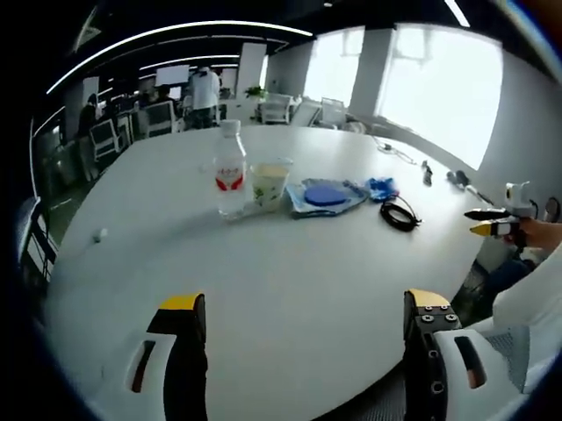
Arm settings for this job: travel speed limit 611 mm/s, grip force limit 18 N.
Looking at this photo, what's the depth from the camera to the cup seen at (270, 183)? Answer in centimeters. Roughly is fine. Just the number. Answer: 33
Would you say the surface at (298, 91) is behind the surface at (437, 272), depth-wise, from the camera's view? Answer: Yes
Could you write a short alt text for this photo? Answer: A robot's gripper fingers reach over a white table holding a few small items in a bright office.
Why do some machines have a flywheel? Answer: A flywheel stores rotational energy and helps keep the machine's speed steady.
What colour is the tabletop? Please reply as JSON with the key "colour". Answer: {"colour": "white"}
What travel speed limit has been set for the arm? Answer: 611 mm/s
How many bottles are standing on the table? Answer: One bottle
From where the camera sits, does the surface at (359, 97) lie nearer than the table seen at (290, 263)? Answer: No
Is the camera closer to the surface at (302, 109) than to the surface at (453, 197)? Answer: No
